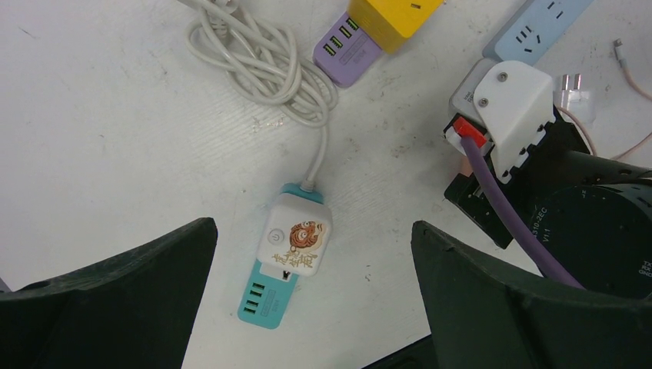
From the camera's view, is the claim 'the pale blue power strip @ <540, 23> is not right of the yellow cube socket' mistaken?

yes

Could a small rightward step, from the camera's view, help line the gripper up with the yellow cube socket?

yes

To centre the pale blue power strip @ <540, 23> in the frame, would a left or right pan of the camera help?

right

